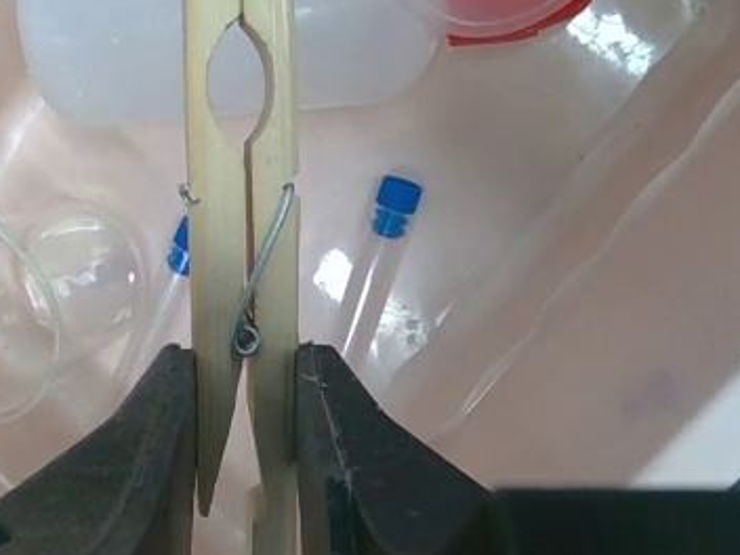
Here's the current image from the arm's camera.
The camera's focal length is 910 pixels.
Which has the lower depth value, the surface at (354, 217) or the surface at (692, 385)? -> The surface at (692, 385)
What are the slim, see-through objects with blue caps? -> Test tubes
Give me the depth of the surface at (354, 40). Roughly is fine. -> 23 cm
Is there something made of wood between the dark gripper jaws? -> Yes, there is.
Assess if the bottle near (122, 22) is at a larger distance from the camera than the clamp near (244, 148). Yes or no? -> Yes
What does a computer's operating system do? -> It manages the computer's hardware and lets other programs run on it.
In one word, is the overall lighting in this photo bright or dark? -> Bright
